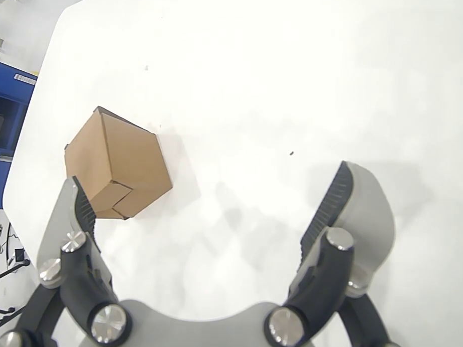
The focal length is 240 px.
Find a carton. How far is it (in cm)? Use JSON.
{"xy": [118, 167], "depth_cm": 22.8}
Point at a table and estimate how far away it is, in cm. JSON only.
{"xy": [266, 34], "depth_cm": 24.2}
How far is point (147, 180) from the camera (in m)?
0.249
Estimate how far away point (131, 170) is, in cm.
23.9
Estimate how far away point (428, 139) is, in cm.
15.4
